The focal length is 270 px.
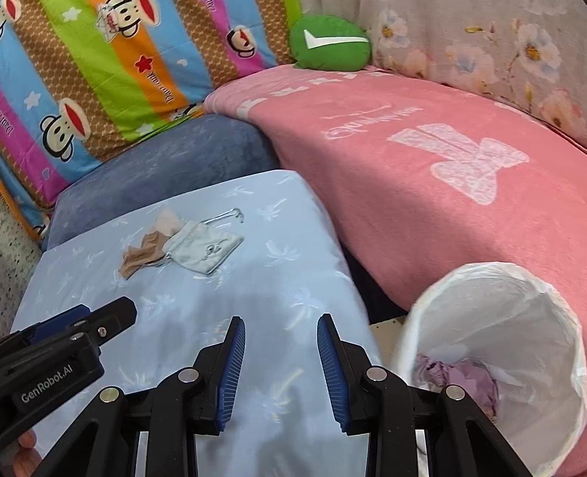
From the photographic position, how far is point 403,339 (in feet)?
0.693

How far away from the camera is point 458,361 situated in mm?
343

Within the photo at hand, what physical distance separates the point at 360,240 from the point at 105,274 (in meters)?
0.463

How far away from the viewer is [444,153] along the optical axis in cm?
37.9

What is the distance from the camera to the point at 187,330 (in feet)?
0.879

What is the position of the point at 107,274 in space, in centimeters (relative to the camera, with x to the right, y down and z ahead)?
(-30.1, 5.3, 35.4)

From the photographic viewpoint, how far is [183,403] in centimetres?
6.2

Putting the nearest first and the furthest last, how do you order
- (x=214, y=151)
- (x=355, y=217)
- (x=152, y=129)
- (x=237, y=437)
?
1. (x=237, y=437)
2. (x=355, y=217)
3. (x=214, y=151)
4. (x=152, y=129)

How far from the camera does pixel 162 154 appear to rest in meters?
0.729

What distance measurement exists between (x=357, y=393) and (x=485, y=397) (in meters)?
0.399

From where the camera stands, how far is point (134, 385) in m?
0.220

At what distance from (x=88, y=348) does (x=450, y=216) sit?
37.2 centimetres

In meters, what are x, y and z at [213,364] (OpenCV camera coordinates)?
(-0.028, 0.044, 0.083)

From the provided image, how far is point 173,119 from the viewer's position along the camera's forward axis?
0.903 meters

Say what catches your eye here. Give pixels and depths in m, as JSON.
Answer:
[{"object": "pink blanket", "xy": [429, 195], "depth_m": 0.326}]

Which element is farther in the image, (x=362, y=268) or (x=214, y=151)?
(x=214, y=151)

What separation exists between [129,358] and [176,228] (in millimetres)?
202

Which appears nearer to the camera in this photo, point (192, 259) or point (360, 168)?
point (192, 259)
